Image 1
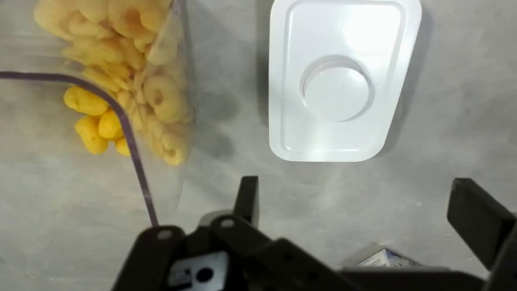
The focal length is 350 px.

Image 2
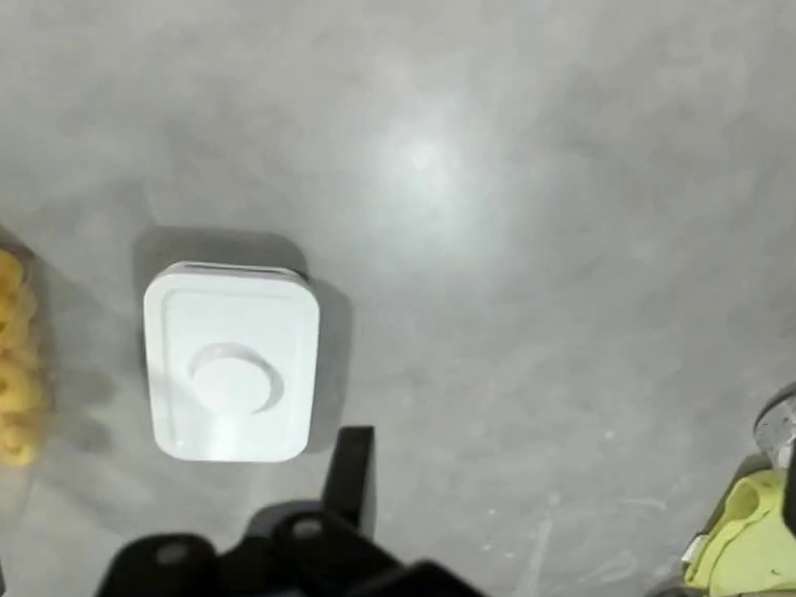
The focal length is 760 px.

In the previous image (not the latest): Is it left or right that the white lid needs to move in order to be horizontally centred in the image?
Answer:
left
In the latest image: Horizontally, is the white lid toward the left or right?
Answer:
left
